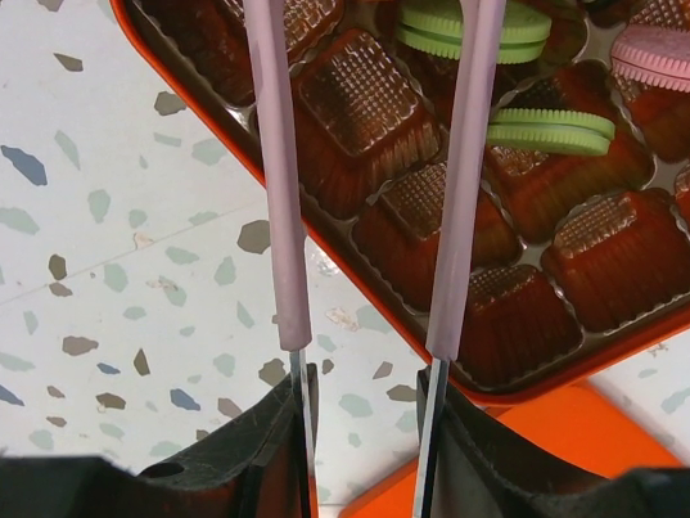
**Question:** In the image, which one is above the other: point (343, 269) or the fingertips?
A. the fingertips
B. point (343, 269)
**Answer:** B. point (343, 269)

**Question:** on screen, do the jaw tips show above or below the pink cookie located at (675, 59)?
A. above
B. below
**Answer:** B. below

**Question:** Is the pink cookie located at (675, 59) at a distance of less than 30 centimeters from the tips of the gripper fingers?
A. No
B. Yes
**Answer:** B. Yes

